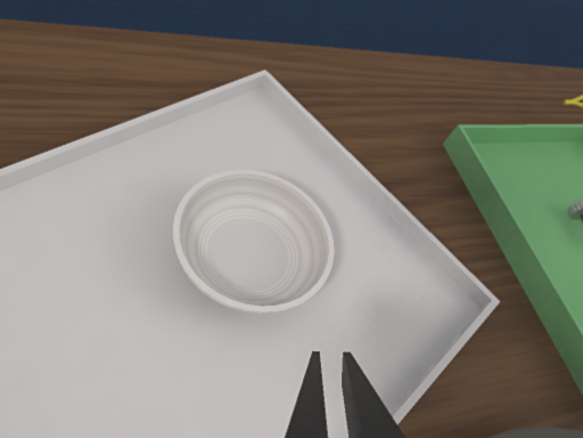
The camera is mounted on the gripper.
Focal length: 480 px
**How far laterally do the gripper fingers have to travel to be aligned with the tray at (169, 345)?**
left: 2.9 inches

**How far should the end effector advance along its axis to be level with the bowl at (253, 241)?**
5.1 inches

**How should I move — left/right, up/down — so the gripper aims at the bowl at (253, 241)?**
left: 1.5 inches / up: 0.5 inches

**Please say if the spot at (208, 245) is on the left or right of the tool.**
left

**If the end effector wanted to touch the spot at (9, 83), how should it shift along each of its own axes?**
left: 7.4 inches / up: 4.1 inches / forward: 6.3 inches

